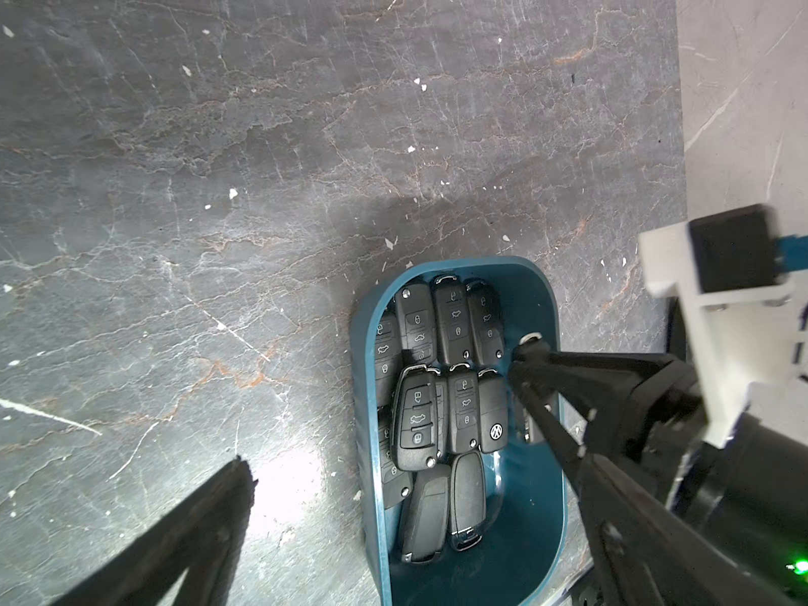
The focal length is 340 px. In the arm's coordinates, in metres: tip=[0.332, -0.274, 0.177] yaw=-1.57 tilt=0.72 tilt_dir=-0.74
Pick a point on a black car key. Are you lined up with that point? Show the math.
Black car key: at (414, 306)
Where the gripper would land if it went straight down: (296, 378)
Error right in the picture ≈ 0.081 m
Error up in the picture ≈ 0.046 m
Picture right, in the arm's axes = (cos(yaw), sin(yaw)) = (cos(-1.57), sin(-1.57)) = (0.001, -1.000)
Picture up, in the arm's axes = (-sin(yaw), cos(yaw)) = (1.000, 0.001)
Move = error right · picture right + error up · picture up = 0.081 · (0.001, -1.000) + 0.046 · (1.000, 0.001) = (0.046, -0.081) m
Target = tip + move = (0.332, -0.274) + (0.046, -0.081) = (0.378, -0.355) m
Length of the move = √(0.046² + (-0.081)²) = 0.093 m
Lined up (within 0.02 m)? 0.093 ≥ 0.02, so no
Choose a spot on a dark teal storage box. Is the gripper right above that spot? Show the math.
Dark teal storage box: at (499, 573)
Where the gripper would land if it went straight down: (296, 378)
Error right in the picture ≈ 0.152 m
Error up in the picture ≈ -0.157 m
Picture right, in the arm's axes = (cos(yaw), sin(yaw)) = (cos(-1.57), sin(-1.57)) = (0.001, -1.000)
Picture up, in the arm's axes = (-sin(yaw), cos(yaw)) = (1.000, 0.001)
Move = error right · picture right + error up · picture up = 0.152 · (0.001, -1.000) + (-0.157) · (1.000, 0.001) = (-0.157, -0.152) m
Target = tip + move = (0.332, -0.274) + (-0.157, -0.152) = (0.175, -0.426) m
Length of the move = √((-0.157)² + (-0.152)²) = 0.219 m
Lined up (within 0.02 m)? 0.219 ≥ 0.02, so no
